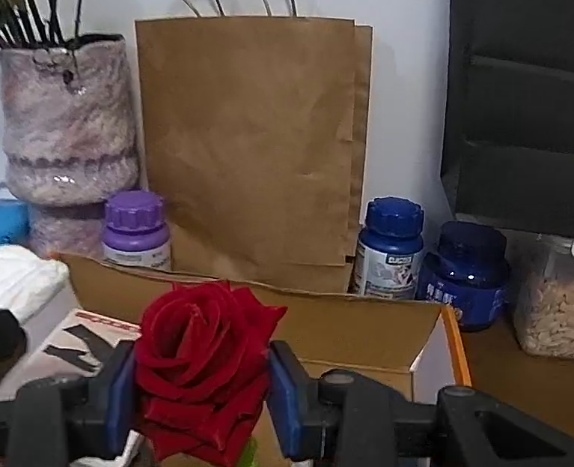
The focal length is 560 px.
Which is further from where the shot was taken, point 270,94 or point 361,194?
point 361,194

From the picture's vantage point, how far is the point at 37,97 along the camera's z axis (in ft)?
1.428

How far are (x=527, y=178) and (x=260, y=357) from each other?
0.343 metres

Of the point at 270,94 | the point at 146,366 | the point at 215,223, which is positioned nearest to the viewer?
the point at 146,366

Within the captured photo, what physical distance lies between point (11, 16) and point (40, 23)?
3.3cm

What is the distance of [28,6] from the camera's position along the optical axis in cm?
40.3

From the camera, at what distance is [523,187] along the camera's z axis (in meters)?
0.406

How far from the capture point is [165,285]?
44.4 centimetres

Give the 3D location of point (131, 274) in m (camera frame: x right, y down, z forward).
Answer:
(-0.127, 0.034, 0.445)

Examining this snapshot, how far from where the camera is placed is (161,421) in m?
0.119

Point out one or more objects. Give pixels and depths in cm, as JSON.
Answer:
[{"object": "seed jar", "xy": [572, 303], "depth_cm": 44.6}]

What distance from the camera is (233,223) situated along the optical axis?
504 mm

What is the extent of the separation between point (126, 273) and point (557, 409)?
377 millimetres

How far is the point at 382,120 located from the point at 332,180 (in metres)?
0.093

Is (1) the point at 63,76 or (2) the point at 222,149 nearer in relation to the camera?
(1) the point at 63,76

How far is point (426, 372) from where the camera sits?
40.4 cm

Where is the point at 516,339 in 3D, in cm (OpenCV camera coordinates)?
(22.2, 10.0, 49.6)

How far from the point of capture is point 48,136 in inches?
17.68
